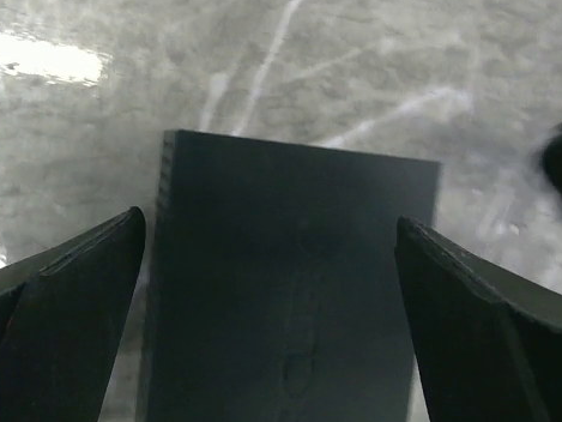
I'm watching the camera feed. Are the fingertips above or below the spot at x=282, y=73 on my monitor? below
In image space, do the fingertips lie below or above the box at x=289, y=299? above
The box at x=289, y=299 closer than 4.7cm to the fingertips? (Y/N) Y
